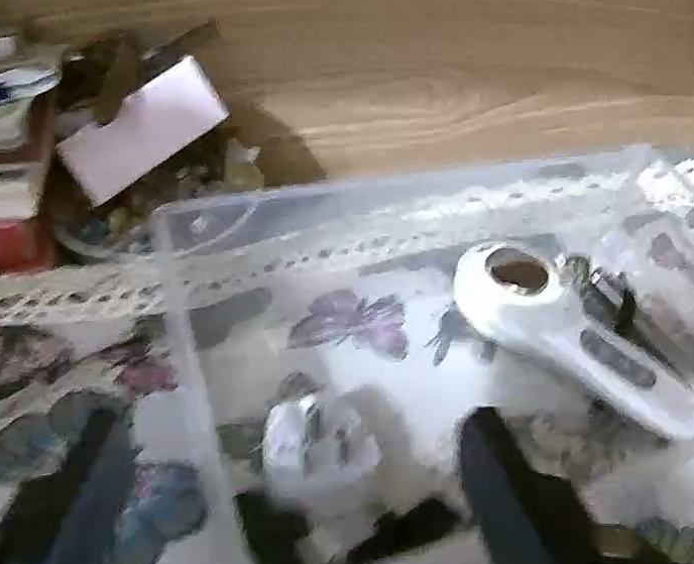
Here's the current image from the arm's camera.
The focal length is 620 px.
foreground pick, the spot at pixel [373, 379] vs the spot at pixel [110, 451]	the spot at pixel [110, 451]
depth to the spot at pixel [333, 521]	21.6 cm
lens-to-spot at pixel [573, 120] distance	43.9 cm
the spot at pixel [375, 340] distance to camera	28.7 cm
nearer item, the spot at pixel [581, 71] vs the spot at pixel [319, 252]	the spot at pixel [319, 252]
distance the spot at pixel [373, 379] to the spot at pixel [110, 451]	18.1 cm
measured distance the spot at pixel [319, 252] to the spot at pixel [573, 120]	24.8 cm
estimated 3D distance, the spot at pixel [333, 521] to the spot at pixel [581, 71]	35.7 cm
